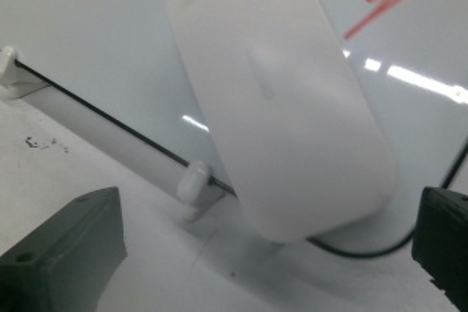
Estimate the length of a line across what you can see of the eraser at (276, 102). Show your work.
True size: about 6.3 cm
Edge pixels: (210, 130), (351, 72)
Size in the image = sqrt((351 - 210)^2 + (130 - 72)^2) = 152 px
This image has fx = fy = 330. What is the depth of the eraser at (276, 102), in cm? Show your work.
Distance = focal length * true size / size in the image = 330 * 6.3 / 152 = 13.7 cm
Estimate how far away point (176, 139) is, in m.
0.178
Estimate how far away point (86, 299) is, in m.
0.067
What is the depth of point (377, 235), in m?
0.140
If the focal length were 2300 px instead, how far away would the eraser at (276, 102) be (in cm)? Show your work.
Distance = focal length * true size / size in the image = 2300 * 6.3 / 152 = 95.3 cm
